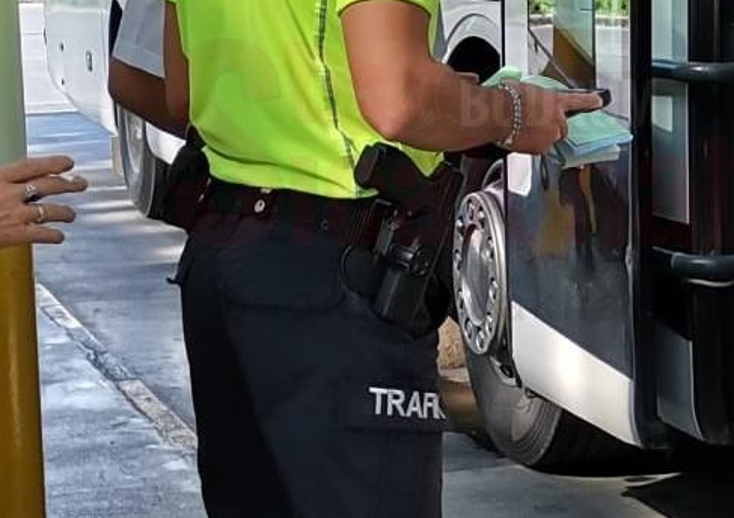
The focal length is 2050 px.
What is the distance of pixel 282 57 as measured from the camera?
9.83ft

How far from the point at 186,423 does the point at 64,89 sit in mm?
6886

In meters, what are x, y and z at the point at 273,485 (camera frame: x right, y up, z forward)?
(-0.15, -0.36, 3.26)

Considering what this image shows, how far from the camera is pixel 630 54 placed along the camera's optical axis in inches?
174

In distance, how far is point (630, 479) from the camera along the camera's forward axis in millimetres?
6037

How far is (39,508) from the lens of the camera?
3.38 metres

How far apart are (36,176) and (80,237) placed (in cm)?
884

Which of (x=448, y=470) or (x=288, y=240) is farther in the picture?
(x=448, y=470)

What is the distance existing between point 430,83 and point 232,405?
26.5 inches

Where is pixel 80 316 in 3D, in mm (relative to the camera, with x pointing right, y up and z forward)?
(-1238, -250, 9029)

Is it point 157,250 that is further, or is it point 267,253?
point 157,250

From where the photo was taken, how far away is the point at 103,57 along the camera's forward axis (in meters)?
11.5

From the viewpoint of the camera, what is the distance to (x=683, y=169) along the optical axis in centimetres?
448

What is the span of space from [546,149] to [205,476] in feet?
2.49

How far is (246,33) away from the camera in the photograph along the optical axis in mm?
3021

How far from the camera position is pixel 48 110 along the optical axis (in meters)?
18.4

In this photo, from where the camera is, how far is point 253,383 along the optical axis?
10.1 feet

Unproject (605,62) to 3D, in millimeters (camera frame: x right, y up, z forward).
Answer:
(553, 458, 4726)

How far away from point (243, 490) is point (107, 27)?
8362mm

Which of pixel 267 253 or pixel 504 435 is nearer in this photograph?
pixel 267 253

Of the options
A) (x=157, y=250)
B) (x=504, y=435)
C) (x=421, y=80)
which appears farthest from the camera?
(x=157, y=250)

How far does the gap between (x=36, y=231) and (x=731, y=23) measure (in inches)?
90.9

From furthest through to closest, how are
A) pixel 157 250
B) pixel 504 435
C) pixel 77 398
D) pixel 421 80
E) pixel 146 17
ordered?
pixel 157 250 > pixel 77 398 > pixel 504 435 > pixel 146 17 > pixel 421 80
